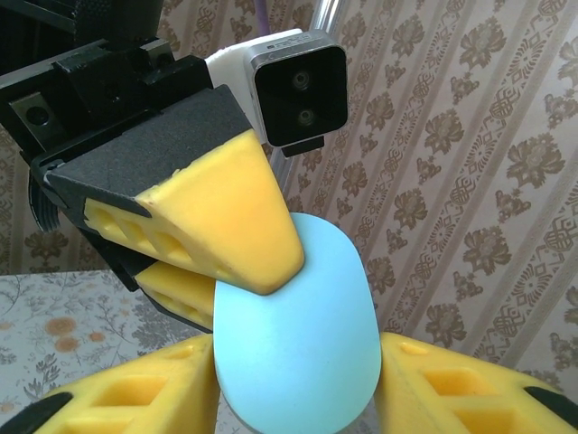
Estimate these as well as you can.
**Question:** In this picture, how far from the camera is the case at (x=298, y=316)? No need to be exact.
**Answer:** 8 centimetres

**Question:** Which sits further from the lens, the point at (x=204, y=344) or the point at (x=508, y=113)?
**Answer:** the point at (x=508, y=113)

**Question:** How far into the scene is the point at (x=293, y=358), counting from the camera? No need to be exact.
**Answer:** 8 centimetres

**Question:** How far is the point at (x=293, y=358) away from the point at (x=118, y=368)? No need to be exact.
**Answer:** 4 centimetres

